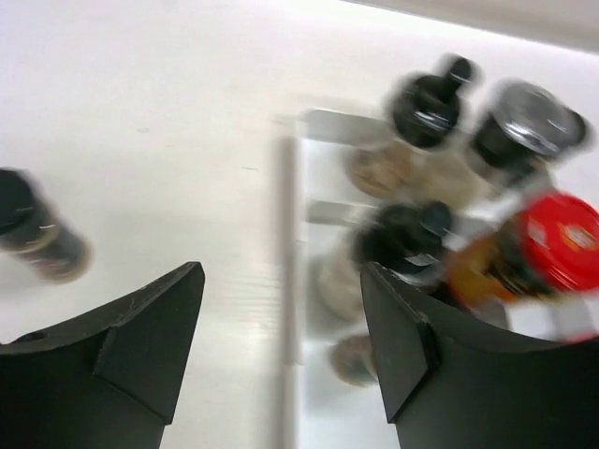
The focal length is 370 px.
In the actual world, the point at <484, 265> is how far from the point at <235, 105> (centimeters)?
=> 27.6 centimeters
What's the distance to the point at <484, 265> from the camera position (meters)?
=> 0.246 meters
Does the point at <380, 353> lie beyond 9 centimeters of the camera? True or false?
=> true
